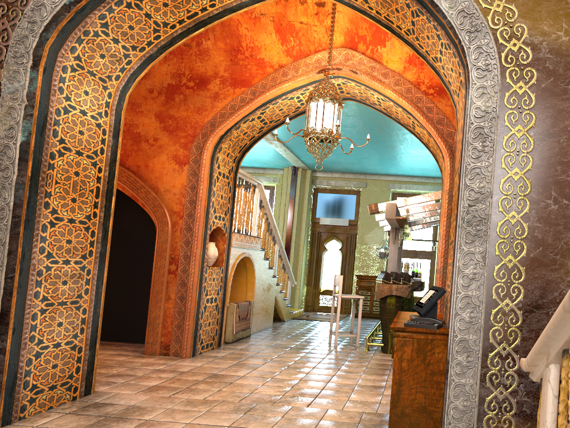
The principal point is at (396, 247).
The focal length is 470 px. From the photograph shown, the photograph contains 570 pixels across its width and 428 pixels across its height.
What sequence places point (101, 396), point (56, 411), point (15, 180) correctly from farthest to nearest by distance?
point (101, 396) → point (56, 411) → point (15, 180)

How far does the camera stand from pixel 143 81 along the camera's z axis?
7.26m

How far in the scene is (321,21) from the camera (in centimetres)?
679

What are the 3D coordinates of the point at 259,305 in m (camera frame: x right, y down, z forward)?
(-2.92, 1.20, 9.96)

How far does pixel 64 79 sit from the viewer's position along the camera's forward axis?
4253 mm

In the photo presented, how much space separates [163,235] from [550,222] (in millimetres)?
5800

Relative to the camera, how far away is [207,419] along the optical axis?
4375 mm

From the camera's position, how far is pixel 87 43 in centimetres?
432

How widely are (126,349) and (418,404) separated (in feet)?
18.5

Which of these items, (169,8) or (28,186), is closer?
(28,186)

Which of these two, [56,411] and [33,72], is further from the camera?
[56,411]

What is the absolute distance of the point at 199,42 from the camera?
23.2 feet

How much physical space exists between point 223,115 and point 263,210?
3119 mm

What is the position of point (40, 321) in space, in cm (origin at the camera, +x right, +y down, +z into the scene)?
(-316, 65, 419)

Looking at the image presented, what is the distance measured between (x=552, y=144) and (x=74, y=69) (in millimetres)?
4308

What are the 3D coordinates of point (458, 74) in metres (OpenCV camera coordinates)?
(0.50, -1.54, 4.22)

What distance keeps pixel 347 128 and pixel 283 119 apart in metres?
2.23

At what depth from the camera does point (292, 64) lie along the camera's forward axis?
7071 millimetres

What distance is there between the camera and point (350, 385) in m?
5.99

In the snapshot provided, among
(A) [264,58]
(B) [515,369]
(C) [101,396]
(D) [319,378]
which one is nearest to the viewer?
(B) [515,369]

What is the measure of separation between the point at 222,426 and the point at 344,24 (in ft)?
18.0

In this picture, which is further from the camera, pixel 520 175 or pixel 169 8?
pixel 169 8

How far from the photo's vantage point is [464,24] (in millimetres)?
3737
